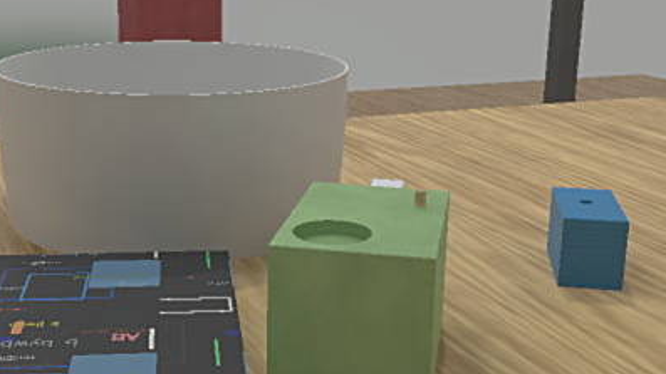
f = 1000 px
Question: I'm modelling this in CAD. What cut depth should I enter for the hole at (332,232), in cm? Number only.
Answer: 0.7

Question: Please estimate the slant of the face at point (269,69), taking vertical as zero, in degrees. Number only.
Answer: 1

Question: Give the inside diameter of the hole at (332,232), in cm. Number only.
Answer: 3.6

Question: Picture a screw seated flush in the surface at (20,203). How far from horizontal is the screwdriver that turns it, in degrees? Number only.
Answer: 7

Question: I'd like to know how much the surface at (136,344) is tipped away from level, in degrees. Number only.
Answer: 0

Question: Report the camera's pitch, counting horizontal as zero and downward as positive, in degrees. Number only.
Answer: 15

